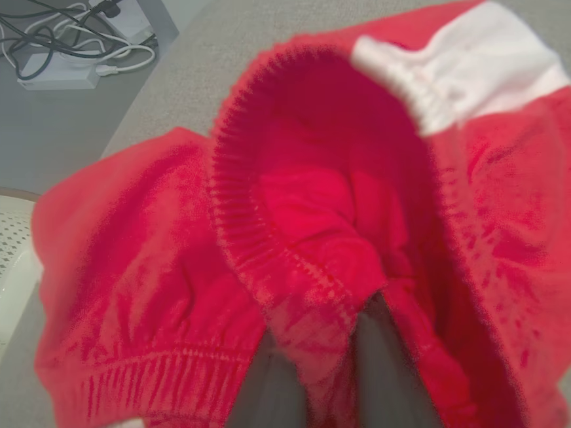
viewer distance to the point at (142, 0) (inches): 23.7
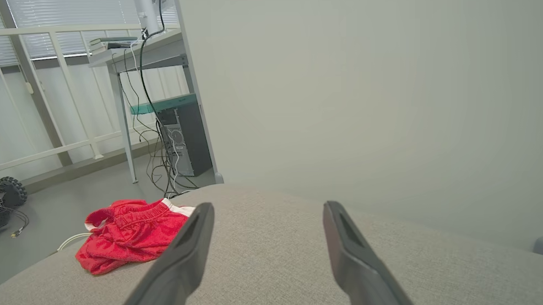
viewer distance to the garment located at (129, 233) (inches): 13.6
